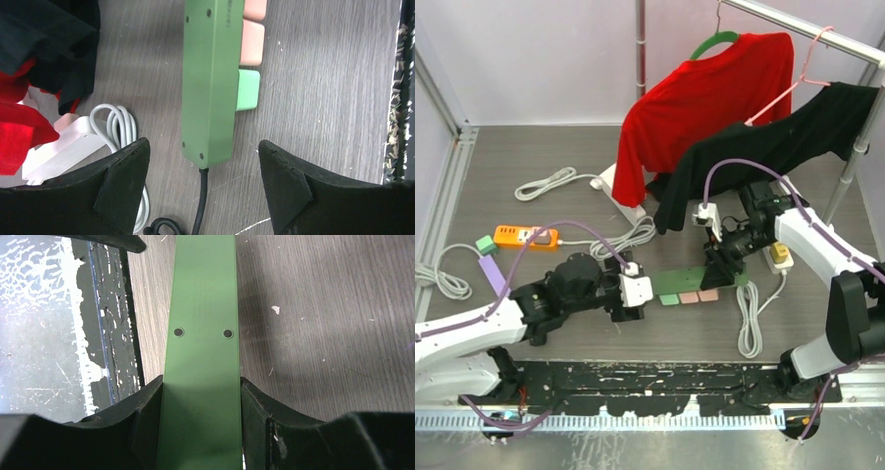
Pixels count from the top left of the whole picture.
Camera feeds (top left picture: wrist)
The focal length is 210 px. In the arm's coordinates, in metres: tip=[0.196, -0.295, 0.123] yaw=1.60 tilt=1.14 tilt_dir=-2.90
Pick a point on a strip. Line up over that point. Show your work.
Strip: at (210, 83)
Where the gripper would land: (221, 147)
Error right in the image ≈ 0.003 m
Error up in the image ≈ 0.047 m
Image right, in the arm's axes = (cos(yaw), sin(yaw)) = (cos(1.60), sin(1.60)) = (-0.029, 1.000)
Image up, in the arm's axes = (-sin(yaw), cos(yaw)) = (-1.000, -0.029)
Move = error right · image right + error up · image up = 0.003 · (-0.029, 1.000) + 0.047 · (-1.000, -0.029) = (-0.047, 0.002) m
Target = tip + move = (0.196, -0.295) + (-0.047, 0.002) = (0.149, -0.293) m
Length of the move = √((-0.047)² + 0.002²) = 0.047 m
Lined up already (within 0.02 m)? 0.047 ≥ 0.02, so no
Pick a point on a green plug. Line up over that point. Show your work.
Green plug: at (248, 89)
Where the gripper would land: (221, 147)
Error right in the image ≈ 0.019 m
Error up in the image ≈ 0.059 m
Image right, in the arm's axes = (cos(yaw), sin(yaw)) = (cos(1.60), sin(1.60)) = (-0.029, 1.000)
Image up, in the arm's axes = (-sin(yaw), cos(yaw)) = (-1.000, -0.029)
Move = error right · image right + error up · image up = 0.019 · (-0.029, 1.000) + 0.059 · (-1.000, -0.029) = (-0.060, 0.017) m
Target = tip + move = (0.196, -0.295) + (-0.060, 0.017) = (0.136, -0.278) m
Length of the move = √((-0.060)² + 0.017²) = 0.062 m
Lined up already (within 0.02 m)? 0.062 ≥ 0.02, so no
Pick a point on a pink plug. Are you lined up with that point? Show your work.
Pink plug: at (252, 43)
Where the gripper would land: (221, 147)
Error right in the image ≈ 0.029 m
Error up in the image ≈ 0.096 m
Image right, in the arm's axes = (cos(yaw), sin(yaw)) = (cos(1.60), sin(1.60)) = (-0.029, 1.000)
Image up, in the arm's axes = (-sin(yaw), cos(yaw)) = (-1.000, -0.029)
Move = error right · image right + error up · image up = 0.029 · (-0.029, 1.000) + 0.096 · (-1.000, -0.029) = (-0.097, 0.026) m
Target = tip + move = (0.196, -0.295) + (-0.097, 0.026) = (0.099, -0.269) m
Length of the move = √((-0.097)² + 0.026²) = 0.100 m
Lined up (within 0.02 m)? 0.100 ≥ 0.02, so no
